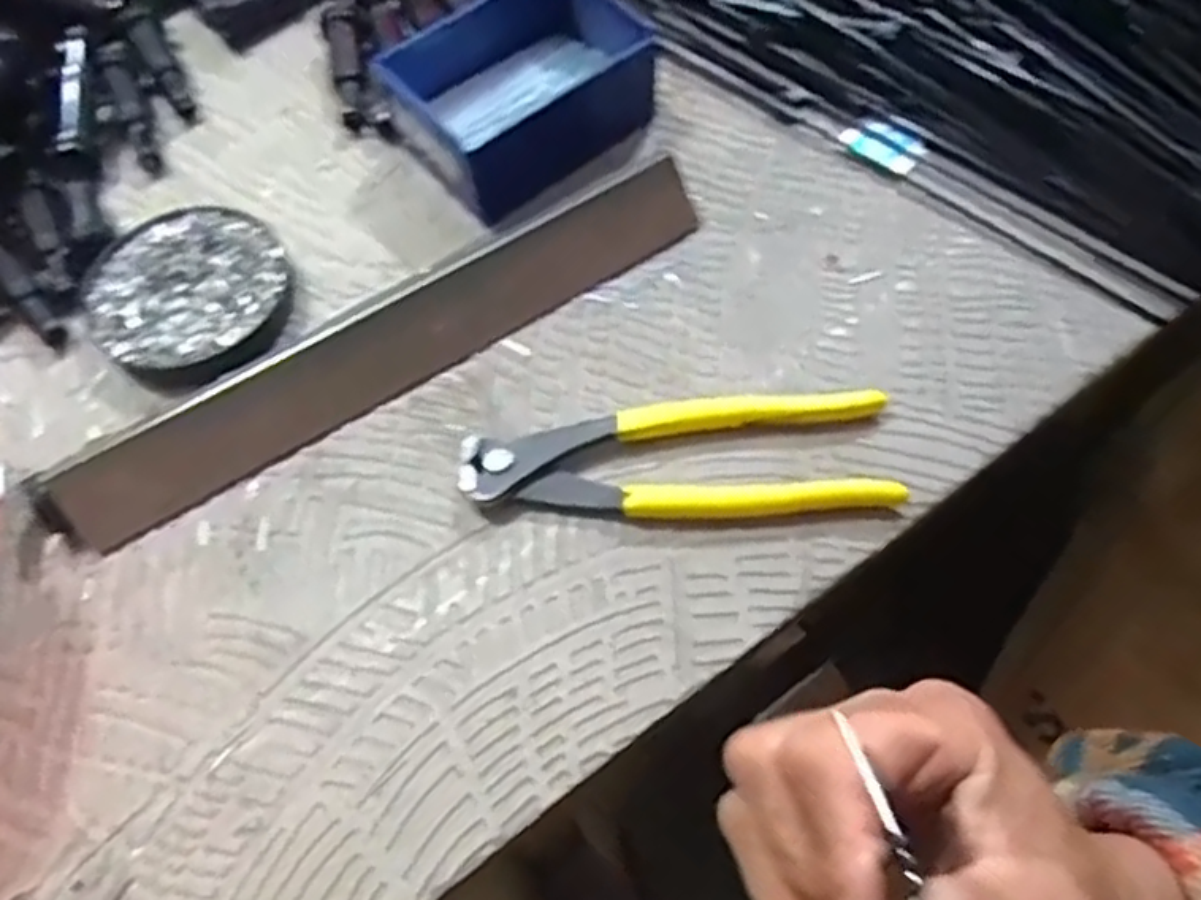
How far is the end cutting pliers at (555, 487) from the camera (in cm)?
35.0
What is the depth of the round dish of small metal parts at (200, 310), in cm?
39.3
